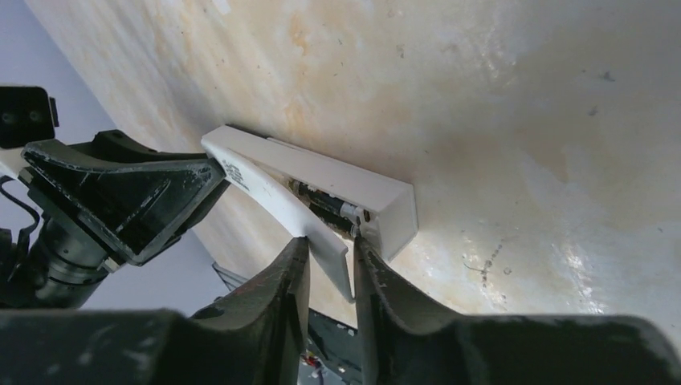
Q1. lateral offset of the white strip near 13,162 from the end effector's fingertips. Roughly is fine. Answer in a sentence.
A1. Measured left/right from the fingertips, the white strip near 13,162 sits 216 mm to the left.

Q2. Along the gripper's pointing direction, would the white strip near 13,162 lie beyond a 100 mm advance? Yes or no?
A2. no

